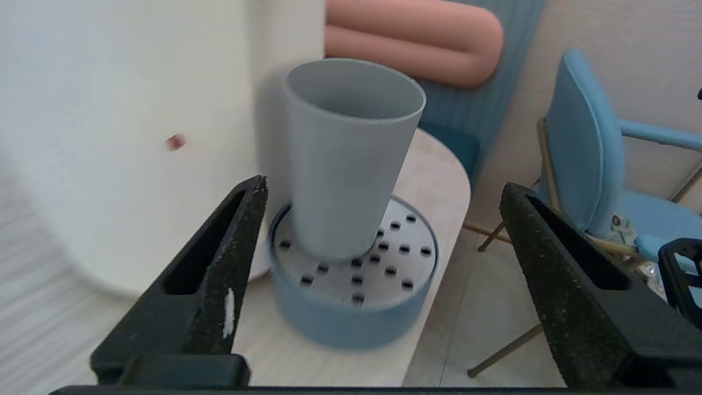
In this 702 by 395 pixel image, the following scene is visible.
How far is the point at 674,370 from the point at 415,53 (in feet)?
3.770

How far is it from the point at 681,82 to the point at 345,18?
0.942m

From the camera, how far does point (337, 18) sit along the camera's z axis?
1125mm

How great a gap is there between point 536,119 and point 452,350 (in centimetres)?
76.4

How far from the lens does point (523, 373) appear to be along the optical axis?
3.303 feet

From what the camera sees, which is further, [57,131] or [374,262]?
[374,262]

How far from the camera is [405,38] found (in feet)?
3.568

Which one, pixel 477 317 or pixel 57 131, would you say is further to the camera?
pixel 477 317

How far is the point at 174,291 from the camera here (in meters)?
0.087

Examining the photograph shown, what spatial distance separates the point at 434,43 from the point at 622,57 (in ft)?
1.633

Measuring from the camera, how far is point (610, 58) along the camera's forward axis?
954mm

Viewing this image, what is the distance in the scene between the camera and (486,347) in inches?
43.62

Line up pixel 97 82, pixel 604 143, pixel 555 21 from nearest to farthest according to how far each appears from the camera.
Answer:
pixel 97 82 < pixel 604 143 < pixel 555 21

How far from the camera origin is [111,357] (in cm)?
6.6

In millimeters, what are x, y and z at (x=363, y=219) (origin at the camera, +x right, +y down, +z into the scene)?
(8, 11, 228)

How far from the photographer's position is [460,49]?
104.0cm

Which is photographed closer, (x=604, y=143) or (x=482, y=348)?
(x=604, y=143)

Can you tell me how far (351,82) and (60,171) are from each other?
0.180 metres

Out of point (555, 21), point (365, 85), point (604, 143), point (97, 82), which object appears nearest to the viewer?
point (97, 82)

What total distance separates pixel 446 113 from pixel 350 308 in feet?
3.579

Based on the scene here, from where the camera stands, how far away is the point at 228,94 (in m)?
0.190

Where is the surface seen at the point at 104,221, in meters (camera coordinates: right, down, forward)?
(-0.156, 0.012, 0.224)

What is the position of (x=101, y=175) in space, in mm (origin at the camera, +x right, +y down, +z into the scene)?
(-142, -15, 201)
